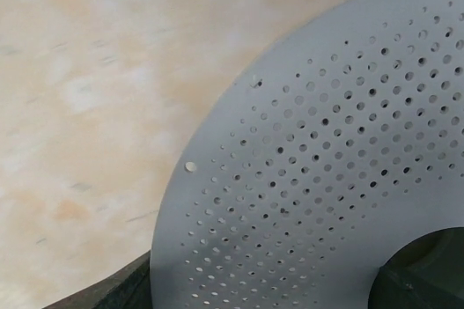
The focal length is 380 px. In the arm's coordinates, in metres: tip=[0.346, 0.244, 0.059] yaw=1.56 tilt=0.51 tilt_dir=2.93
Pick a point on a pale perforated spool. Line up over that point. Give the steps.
Pale perforated spool: at (416, 121)
Going straight down, the gripper lands at: (270, 256)
Offset right in the image ≈ 0.035 m
Offset up in the image ≈ 0.057 m
Image right, in the arm's axes = (cos(yaw), sin(yaw)) = (cos(1.56), sin(1.56)) = (0.011, 1.000)
Image up, in the arm's axes = (-sin(yaw), cos(yaw)) = (-1.000, 0.011)
Move = offset right × image right + offset up × image up = 0.035 × (0.011, 1.000) + 0.057 × (-1.000, 0.011) = (-0.057, 0.036) m
Goal = tip + move = (0.346, 0.244) + (-0.057, 0.036) = (0.289, 0.280) m
Distance to move = √((-0.057)² + 0.036²) = 0.067 m
Already lined up (within 0.02 m)? 0.067 ≥ 0.02, so no
